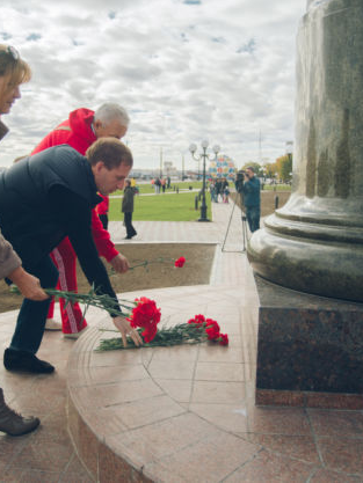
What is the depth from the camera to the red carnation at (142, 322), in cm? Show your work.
Edge pixels: (144, 296), (144, 343)
Real span parallel to the image plane ≈ 28.1 cm
Span in pixels = 343 - 296 = 47 px
Focal length ≈ 480 px
Depth = focal length · real span / span in pixels = 480 · 28.1 / 47 = 287.0 cm
